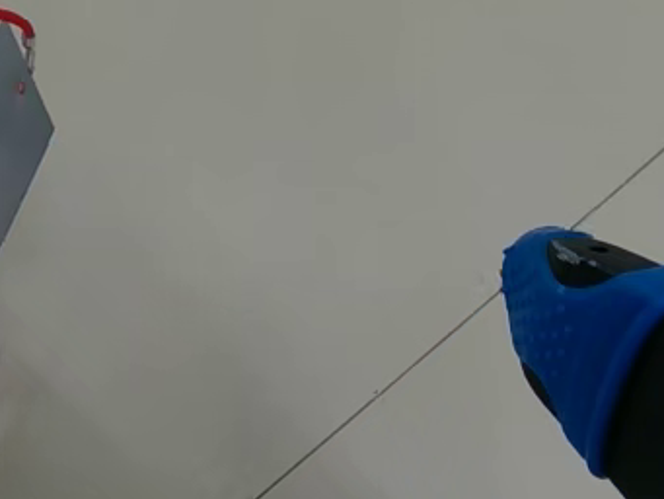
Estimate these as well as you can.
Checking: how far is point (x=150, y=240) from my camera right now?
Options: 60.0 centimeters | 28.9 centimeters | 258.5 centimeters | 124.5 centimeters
28.9 centimeters

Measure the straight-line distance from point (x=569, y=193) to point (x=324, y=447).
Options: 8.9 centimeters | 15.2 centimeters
15.2 centimeters

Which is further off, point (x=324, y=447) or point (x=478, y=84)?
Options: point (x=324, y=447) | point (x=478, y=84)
point (x=478, y=84)

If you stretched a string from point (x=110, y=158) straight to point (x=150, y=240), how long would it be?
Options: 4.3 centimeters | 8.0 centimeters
4.3 centimeters

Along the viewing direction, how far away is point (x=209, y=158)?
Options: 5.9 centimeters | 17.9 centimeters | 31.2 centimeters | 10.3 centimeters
31.2 centimeters

